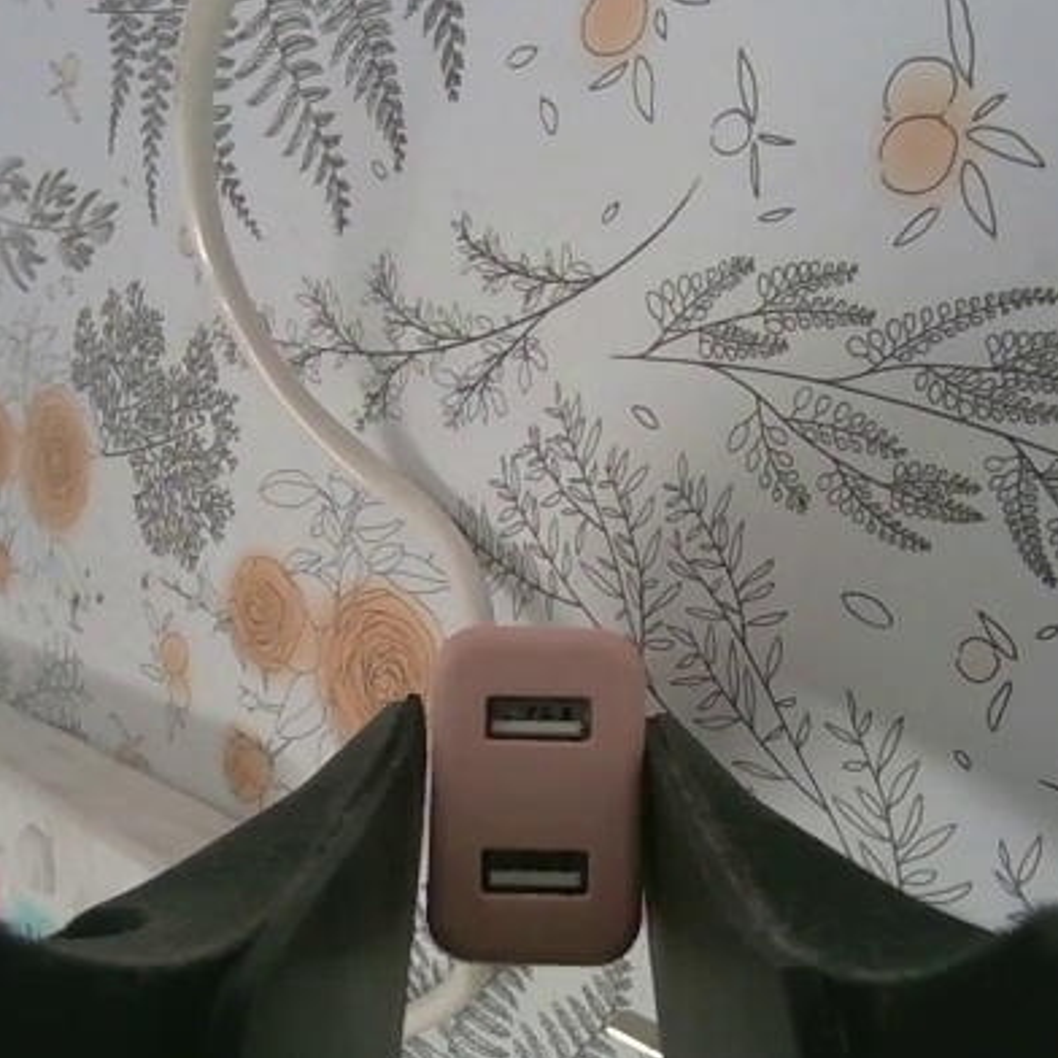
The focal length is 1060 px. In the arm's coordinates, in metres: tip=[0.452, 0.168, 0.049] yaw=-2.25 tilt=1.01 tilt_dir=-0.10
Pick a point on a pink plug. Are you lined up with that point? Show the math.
Pink plug: pixel (533, 797)
Going straight down, the gripper lands at: (666, 699)
Error right in the image ~ 0.015 m (measured in the arm's xy plane; from this camera angle, the point appears left of the landing spot)
Error up in the image ~ -0.004 m
Image right, in the arm's axes = (cos(yaw), sin(yaw)) = (cos(-2.25), sin(-2.25)) = (-0.628, -0.778)
Image up, in the arm's axes = (-sin(yaw), cos(yaw)) = (0.778, -0.628)
Move = error right * image right + error up * image up = 0.015 * (-0.628, -0.778) + (-0.004) * (0.778, -0.628) = (-0.013, -0.009) m
Goal = tip + move = (0.452, 0.168) + (-0.013, -0.009) = (0.439, 0.159) m
Length of the move = sqrt((-0.013)**2 + (-0.009)**2) = 0.016 m
Lined up (within 0.02 m)? 0.016 < 0.02, so yes
